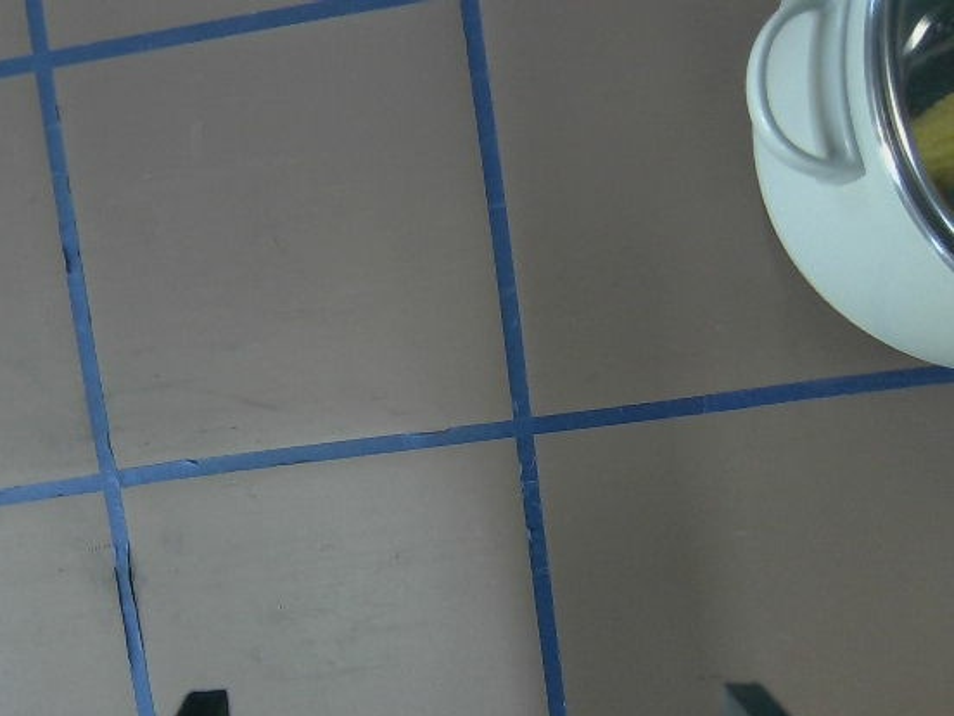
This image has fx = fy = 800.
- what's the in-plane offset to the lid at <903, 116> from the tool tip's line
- 16.3 centimetres right and 15.0 centimetres up
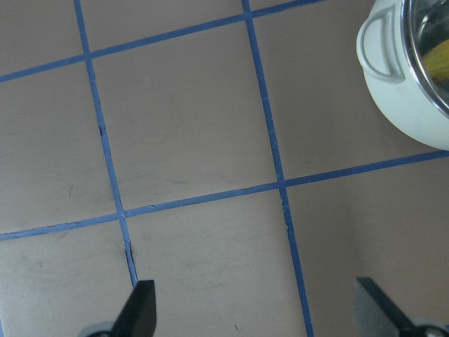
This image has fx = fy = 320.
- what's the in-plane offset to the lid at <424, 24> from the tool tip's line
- 22.9 centimetres right and 20.8 centimetres up
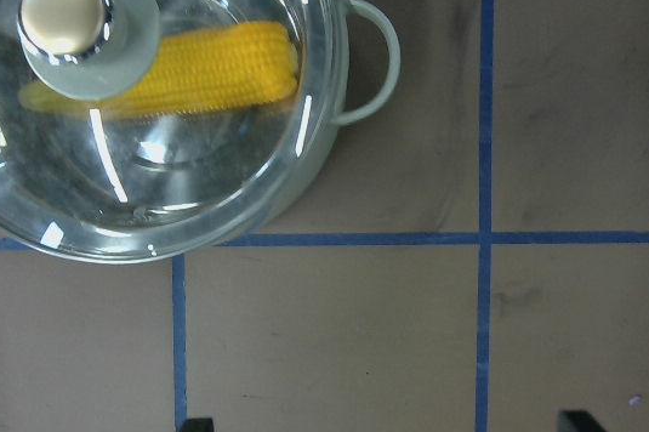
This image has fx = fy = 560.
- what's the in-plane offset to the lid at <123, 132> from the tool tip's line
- 16.2 centimetres left and 9.6 centimetres up
